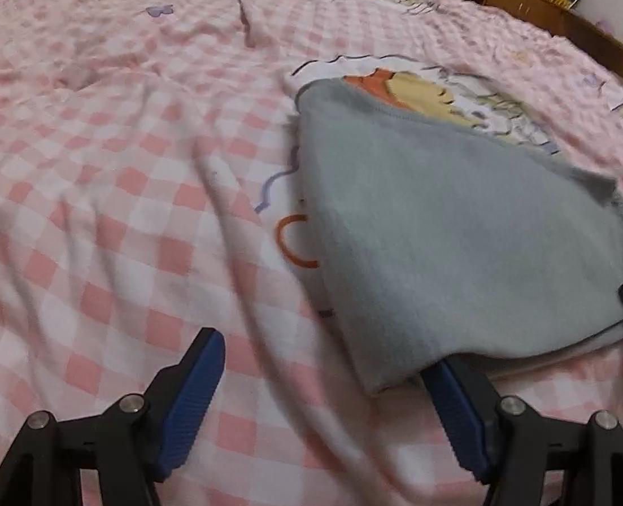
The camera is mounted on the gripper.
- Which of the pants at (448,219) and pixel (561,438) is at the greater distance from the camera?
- The pants at (448,219) is further away.
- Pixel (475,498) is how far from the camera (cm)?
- About 12.0 centimeters from the camera.
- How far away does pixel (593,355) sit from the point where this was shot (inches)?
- Roughly 6.5 inches from the viewpoint.
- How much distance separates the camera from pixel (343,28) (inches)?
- The camera is 16.7 inches from pixel (343,28).
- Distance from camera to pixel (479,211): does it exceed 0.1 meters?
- yes
